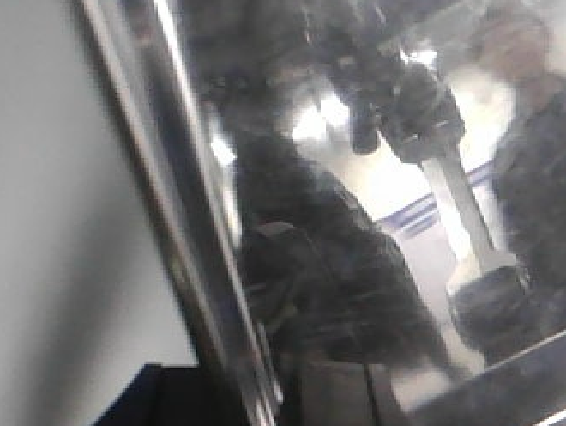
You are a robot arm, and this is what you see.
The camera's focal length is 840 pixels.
So how far is the silver tray seen at x=523, y=95 from the spot at x=143, y=127?
Options: 1.1 centimeters | 3.9 centimeters | 7.1 centimeters | 2.1 centimeters
7.1 centimeters
How far away does the silver tray seen at x=523, y=95 sit from the point where this was shot?
Options: 28.5 centimeters | 9.2 centimeters | 16.2 centimeters | 50.2 centimeters
16.2 centimeters
From this vantage point, how far off is the spot at x=297, y=23?
Options: 14.7 centimeters | 26.6 centimeters | 8.1 centimeters
14.7 centimeters
What depth would a depth sensor at the camera report for the spot at x=314, y=62?
Options: 7.6 centimeters | 10.7 centimeters | 15.0 centimeters | 21.1 centimeters
15.0 centimeters
What is the direct line distance between the spot at x=297, y=23 and the spot at x=261, y=205?
Options: 6.6 centimeters | 3.3 centimeters | 26.1 centimeters | 13.1 centimeters
3.3 centimeters
how far away is the spot at x=410, y=19 from the camera in this shot
Options: 15.2 centimeters | 27.8 centimeters
15.2 centimeters
How far is the spot at x=410, y=19 located from the spot at x=405, y=241?
Options: 4.1 centimeters | 8.1 centimeters | 2.1 centimeters | 15.8 centimeters
4.1 centimeters
Can you tell how far the spot at x=527, y=12 is from the camera?
Options: 8.9 centimeters | 27.8 centimeters | 5.1 centimeters | 15.8 centimeters
15.8 centimeters
